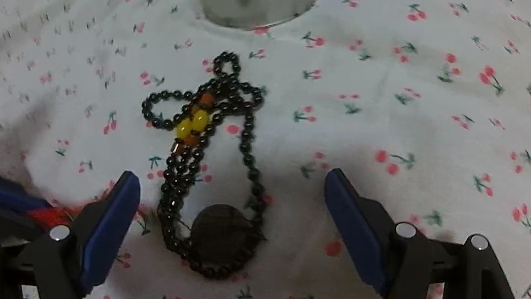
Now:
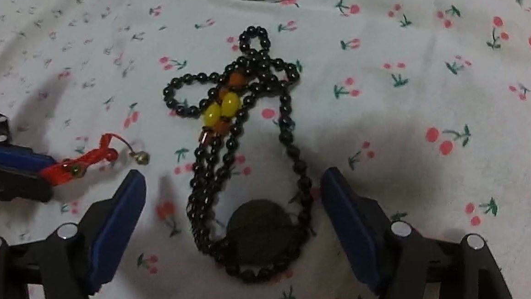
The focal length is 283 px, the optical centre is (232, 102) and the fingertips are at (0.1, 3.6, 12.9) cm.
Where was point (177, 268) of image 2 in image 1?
[147, 264]
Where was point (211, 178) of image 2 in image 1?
[179, 184]
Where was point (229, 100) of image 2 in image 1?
[200, 116]
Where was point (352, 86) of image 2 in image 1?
[310, 113]
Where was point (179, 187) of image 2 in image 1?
[151, 191]
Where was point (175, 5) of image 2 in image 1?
[157, 24]
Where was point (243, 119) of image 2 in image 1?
[210, 133]
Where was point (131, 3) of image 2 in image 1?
[116, 18]
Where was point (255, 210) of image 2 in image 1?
[216, 214]
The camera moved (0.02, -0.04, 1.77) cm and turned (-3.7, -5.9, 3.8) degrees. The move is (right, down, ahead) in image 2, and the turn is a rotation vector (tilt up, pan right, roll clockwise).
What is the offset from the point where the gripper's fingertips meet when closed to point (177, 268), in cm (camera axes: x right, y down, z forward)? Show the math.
Match in image 1: (147, 264)
Lens distortion: too large to triangulate
Estimated depth ≈ 11.3 cm
Right of the camera ≈ -2.5 cm
Down from the camera ≈ 7.6 cm
From the fingertips = (right, down, depth) − fingertips = (-2.5, 7.6, 11.3) − (0.1, 3.6, 12.9) = (-2.6, 4.0, -1.6) cm
Would closing now pinch that exact spot? no
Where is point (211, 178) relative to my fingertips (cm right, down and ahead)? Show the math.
Match in image 1: (179, 184)
Lens distortion: too large to triangulate
Estimated depth ≈ 13.0 cm
Right of the camera = (x − centre x) × depth ÷ focal length = (211 − 232) × 13.0 ÷ 283 = -1.0 cm
Down from the camera = (y − centre y) × depth ÷ focal length = (178 − 102) × 13.0 ÷ 283 = 3.5 cm
From the fingertips = (right, down, depth) − fingertips = (-1.0, 3.5, 13.0) − (0.1, 3.6, 12.9) = (-1.1, -0.1, 0.1) cm
Would closing now pinch that exact spot? yes
